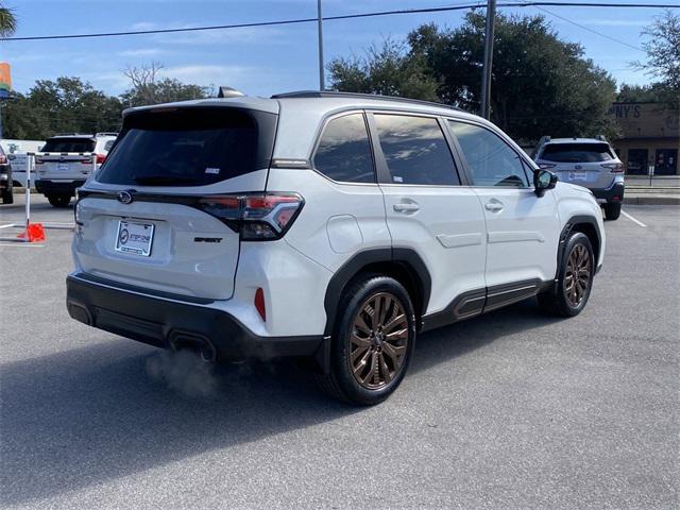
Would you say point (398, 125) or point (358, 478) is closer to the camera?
point (358, 478)

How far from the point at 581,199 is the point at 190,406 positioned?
4.10 metres

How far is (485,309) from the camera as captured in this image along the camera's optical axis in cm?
492

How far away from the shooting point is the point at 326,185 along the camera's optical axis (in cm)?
364

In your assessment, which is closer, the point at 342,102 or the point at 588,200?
the point at 342,102

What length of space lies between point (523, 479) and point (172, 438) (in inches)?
74.4

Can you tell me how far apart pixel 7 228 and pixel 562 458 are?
38.6ft

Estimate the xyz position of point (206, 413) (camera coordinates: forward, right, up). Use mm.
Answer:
(3941, -816, -972)

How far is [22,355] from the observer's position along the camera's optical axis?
5008 mm

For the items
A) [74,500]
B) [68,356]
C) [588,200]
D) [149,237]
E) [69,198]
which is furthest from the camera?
[69,198]

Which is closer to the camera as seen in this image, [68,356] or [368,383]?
[368,383]

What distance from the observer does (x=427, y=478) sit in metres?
3.17

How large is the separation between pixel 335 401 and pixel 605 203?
1131 centimetres

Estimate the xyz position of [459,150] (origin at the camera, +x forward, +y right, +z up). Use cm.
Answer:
(477, 89, 78)

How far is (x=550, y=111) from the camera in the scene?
127ft

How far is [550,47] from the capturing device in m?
37.2

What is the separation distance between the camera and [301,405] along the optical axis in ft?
13.3

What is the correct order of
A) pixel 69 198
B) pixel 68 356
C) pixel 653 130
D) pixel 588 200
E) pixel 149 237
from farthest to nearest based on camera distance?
pixel 653 130, pixel 69 198, pixel 588 200, pixel 68 356, pixel 149 237

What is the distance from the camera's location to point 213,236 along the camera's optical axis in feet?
11.2

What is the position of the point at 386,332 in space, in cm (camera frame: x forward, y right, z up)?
(407, 29, -49)

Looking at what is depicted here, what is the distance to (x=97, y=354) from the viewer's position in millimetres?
5047

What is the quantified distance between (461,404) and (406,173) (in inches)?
60.2

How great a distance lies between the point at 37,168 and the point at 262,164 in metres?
14.2
